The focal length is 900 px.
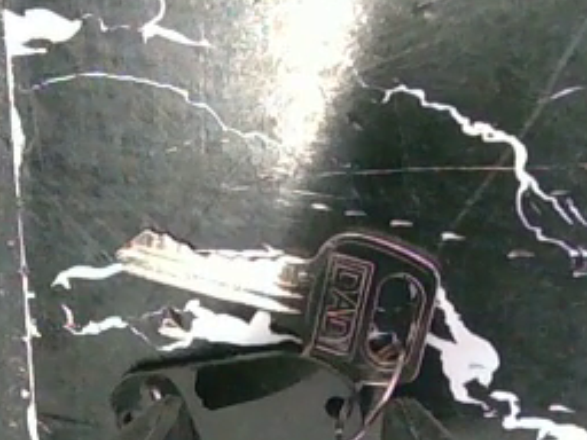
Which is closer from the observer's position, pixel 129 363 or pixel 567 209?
pixel 567 209

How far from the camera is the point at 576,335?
0.448ft

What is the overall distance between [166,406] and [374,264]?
0.130ft

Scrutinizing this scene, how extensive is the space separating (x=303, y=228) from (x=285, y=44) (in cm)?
2.8

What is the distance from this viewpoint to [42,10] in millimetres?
142

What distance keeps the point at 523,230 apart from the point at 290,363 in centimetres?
4.4

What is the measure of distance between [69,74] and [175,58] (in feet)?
0.060

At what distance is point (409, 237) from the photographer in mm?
138

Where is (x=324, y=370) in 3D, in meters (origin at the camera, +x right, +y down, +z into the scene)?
(0.005, 0.025, 0.149)

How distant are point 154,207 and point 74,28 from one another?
30mm

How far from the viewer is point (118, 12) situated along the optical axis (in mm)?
139

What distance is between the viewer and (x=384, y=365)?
146 millimetres

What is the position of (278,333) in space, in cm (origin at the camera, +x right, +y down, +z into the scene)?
(-0.3, 1.9, 15.0)

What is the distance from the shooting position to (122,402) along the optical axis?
16.2 centimetres

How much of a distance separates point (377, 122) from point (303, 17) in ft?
0.060

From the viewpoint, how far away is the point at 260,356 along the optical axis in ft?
0.494

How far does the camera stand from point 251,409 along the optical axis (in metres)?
0.155

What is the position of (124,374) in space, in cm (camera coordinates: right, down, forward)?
(-3.1, 2.8, 16.1)

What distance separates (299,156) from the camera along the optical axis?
13.9 cm
